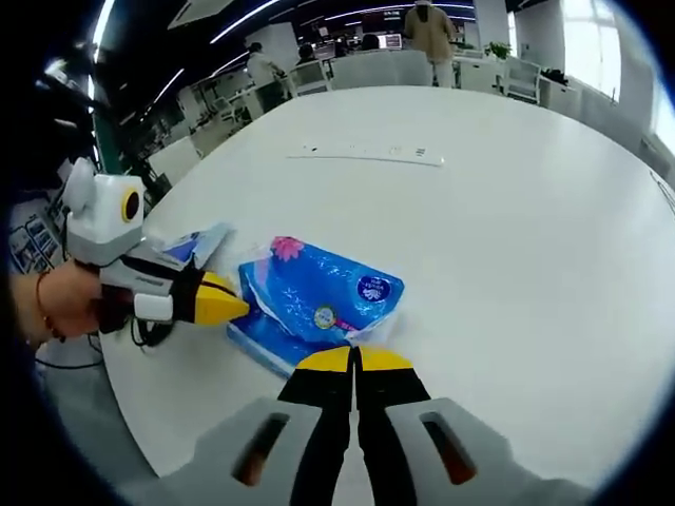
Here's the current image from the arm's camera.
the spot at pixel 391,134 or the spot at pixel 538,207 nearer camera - The spot at pixel 538,207.
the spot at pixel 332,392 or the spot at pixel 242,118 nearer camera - The spot at pixel 332,392.
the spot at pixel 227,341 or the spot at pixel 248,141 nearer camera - The spot at pixel 227,341.
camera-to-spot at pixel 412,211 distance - 24.2 cm.
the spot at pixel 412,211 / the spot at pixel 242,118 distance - 478.0 cm.
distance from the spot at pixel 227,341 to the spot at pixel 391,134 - 41.9 cm.
